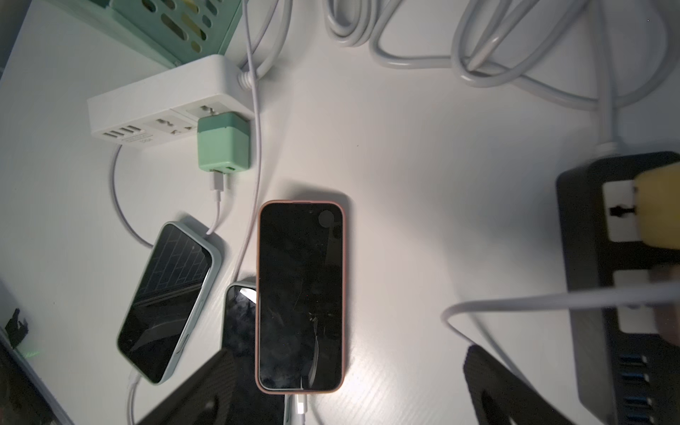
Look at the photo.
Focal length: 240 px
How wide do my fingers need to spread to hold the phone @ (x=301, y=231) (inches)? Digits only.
2.9
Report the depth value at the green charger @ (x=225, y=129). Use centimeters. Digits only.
21.4
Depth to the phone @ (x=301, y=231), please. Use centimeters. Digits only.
20.1
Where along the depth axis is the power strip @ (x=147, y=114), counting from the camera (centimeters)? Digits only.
21.3
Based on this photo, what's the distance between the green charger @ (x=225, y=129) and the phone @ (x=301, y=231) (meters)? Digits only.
0.111
